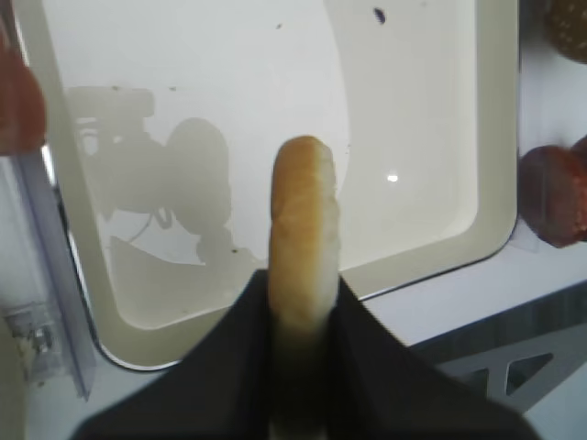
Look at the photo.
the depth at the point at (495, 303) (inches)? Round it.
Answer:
13 inches
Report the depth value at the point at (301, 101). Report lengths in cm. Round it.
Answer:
25 centimeters
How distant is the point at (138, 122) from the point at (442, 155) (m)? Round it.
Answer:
0.18 meters
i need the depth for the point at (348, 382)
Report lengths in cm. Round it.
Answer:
7 centimeters
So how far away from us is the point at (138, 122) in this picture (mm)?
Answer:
219 millimeters
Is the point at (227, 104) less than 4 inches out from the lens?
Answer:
no
